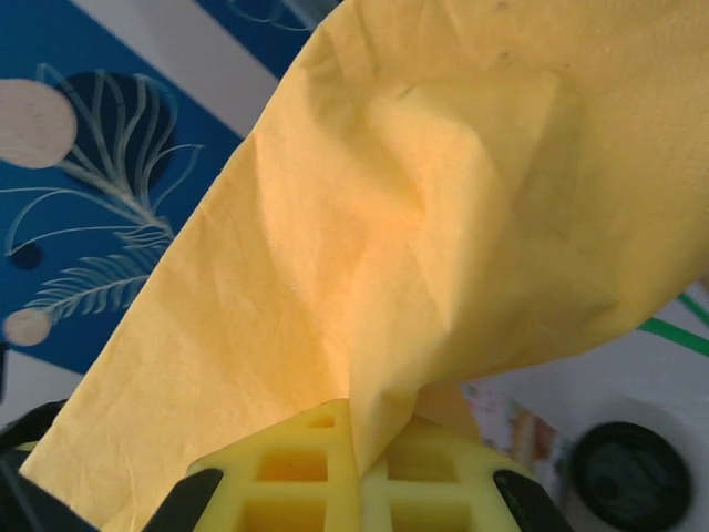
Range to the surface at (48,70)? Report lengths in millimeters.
516 mm
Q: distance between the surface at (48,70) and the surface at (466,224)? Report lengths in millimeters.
629 mm
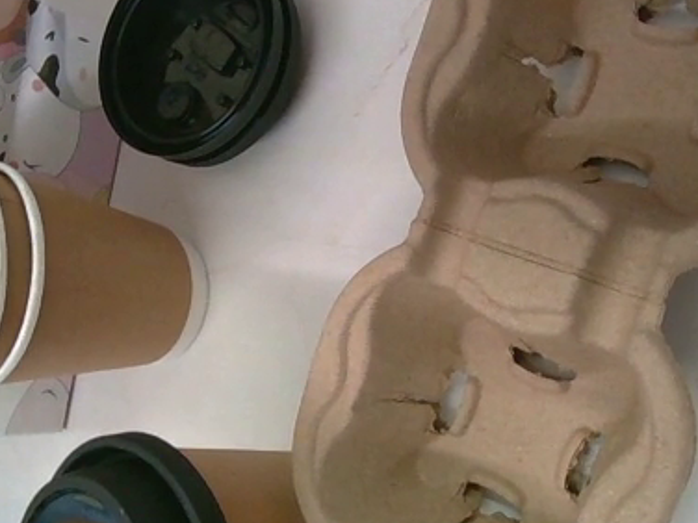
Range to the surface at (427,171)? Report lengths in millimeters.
208 mm
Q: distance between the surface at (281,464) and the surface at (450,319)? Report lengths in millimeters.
77 mm
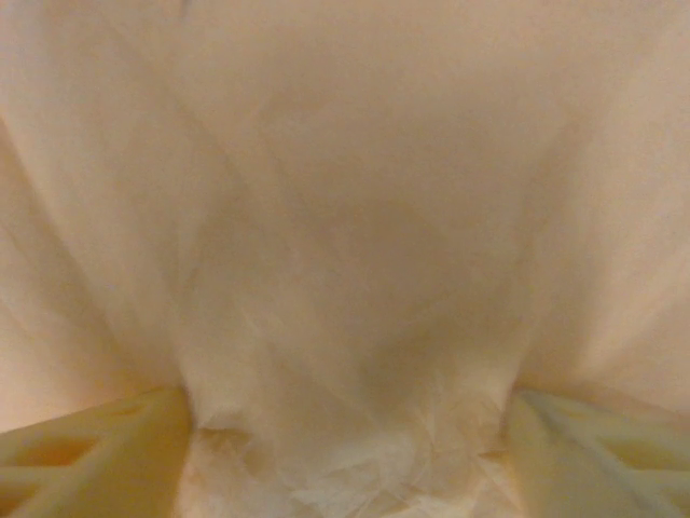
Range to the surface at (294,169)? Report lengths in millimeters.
72 mm
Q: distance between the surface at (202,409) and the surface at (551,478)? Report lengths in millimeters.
67 mm
